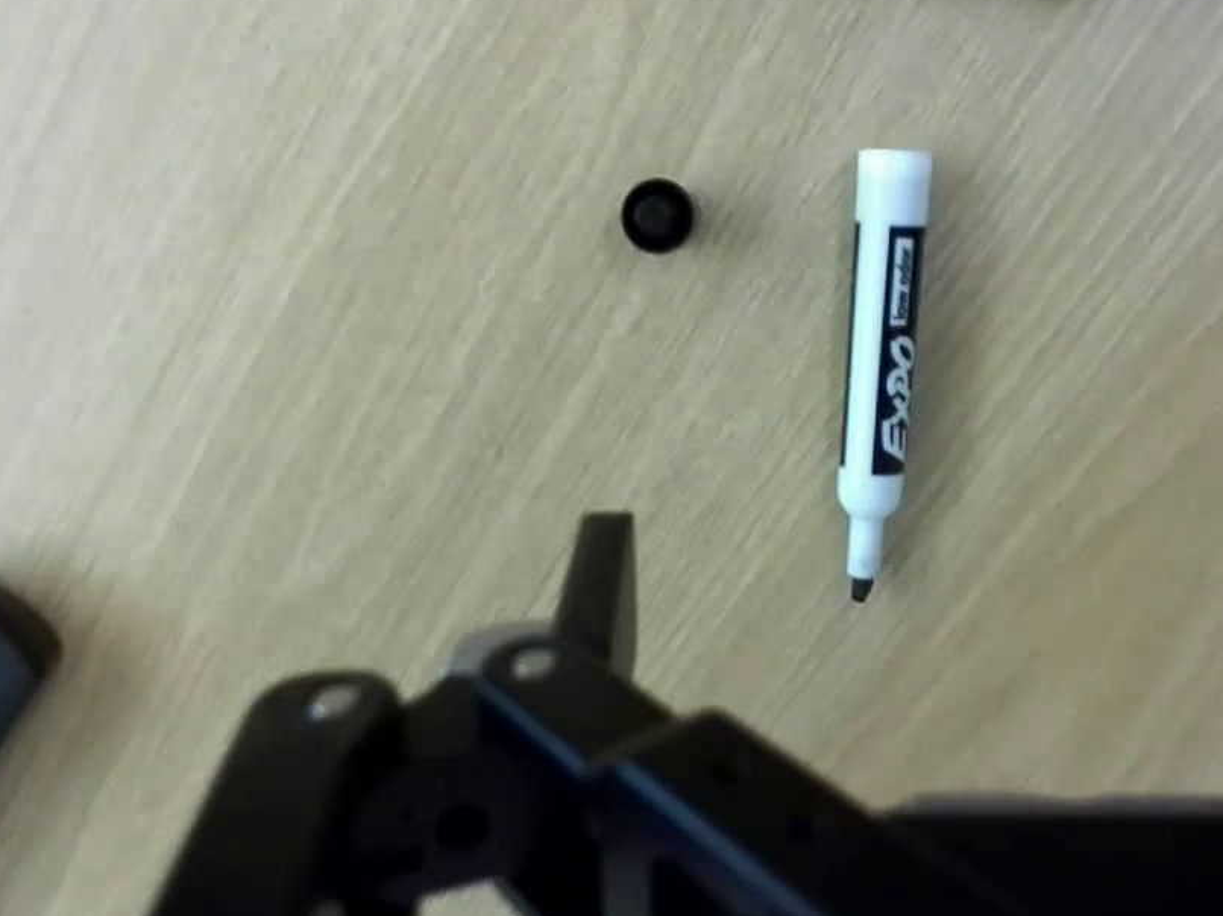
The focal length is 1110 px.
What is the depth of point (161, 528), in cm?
34.7
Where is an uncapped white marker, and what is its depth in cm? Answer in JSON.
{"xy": [883, 337], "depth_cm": 28.8}
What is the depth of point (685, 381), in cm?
31.7
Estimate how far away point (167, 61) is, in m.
0.32
